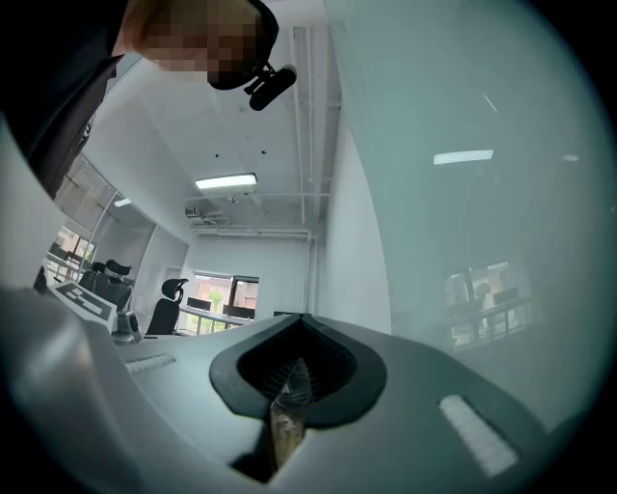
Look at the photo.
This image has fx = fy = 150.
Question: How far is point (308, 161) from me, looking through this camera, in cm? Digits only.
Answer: 255.0

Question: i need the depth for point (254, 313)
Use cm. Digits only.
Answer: 312.4

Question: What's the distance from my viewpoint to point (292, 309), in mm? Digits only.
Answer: 3149

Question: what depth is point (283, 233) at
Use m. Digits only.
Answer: 3.689

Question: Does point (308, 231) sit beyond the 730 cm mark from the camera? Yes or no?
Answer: No

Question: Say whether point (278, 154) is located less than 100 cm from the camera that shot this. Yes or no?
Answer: No

